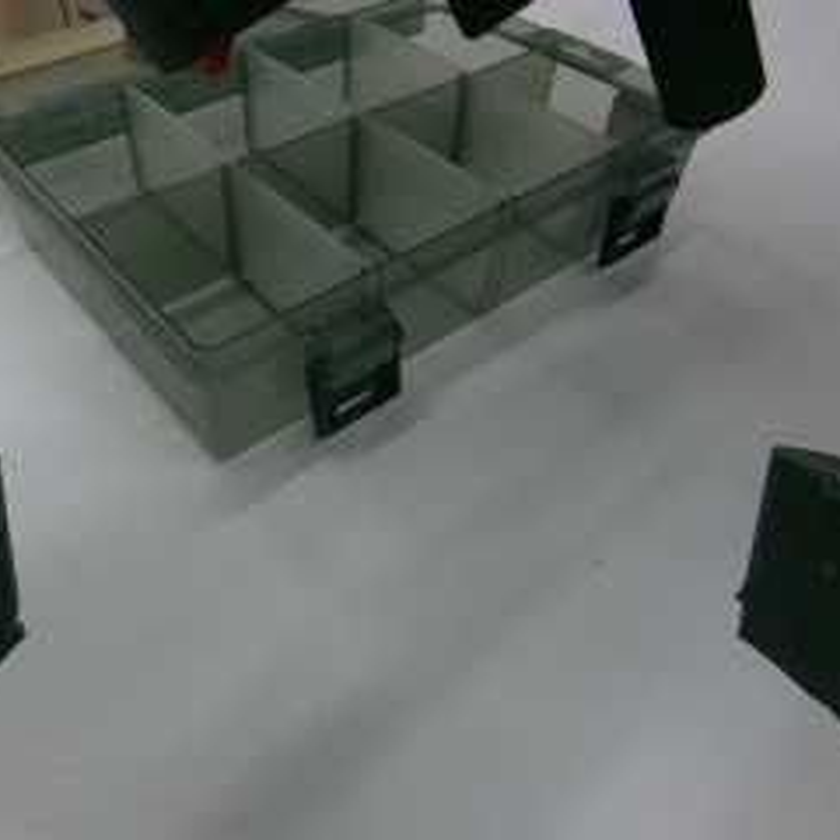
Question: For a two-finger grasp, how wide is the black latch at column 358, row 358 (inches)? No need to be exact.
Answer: About 1 inch across.

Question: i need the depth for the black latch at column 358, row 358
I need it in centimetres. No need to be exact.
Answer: Close to 19 centimetres.

